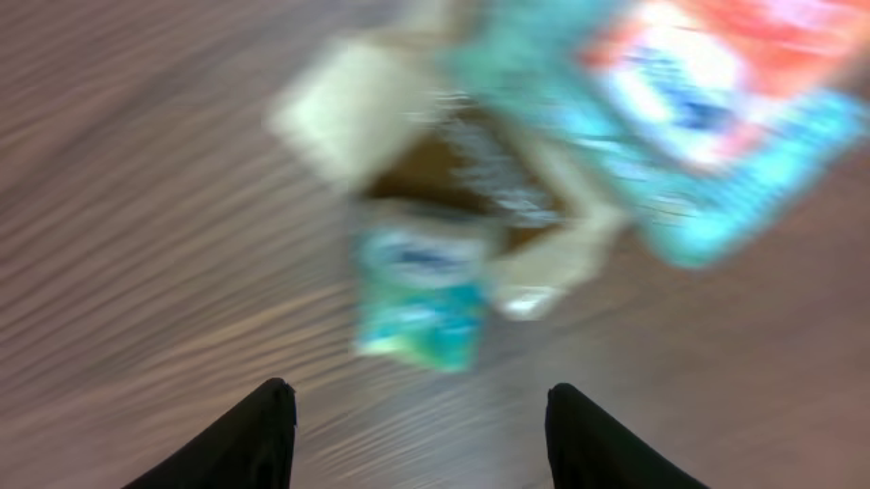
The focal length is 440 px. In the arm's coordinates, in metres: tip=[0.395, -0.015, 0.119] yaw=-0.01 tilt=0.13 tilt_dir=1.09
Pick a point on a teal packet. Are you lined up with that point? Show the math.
Teal packet: at (427, 245)
Where the gripper would land: (419, 266)
Error right in the picture ≈ 0.004 m
Error up in the picture ≈ 0.010 m
Picture right, in the arm's axes = (cos(yaw), sin(yaw)) = (cos(-0.01), sin(-0.01)) = (1.000, -0.010)
Picture up, in the arm's axes = (-sin(yaw), cos(yaw)) = (0.010, 1.000)
Move = error right × picture right + error up × picture up = 0.004 × (1.000, -0.010) + 0.010 × (0.010, 1.000) = (0.004, 0.010) m
Target = tip + move = (0.395, -0.015) + (0.004, 0.010) = (0.399, -0.005) m
Length of the move = √(0.004² + 0.010²) = 0.011 m
Lined up (within 0.02 m)? 0.011 < 0.02, so yes
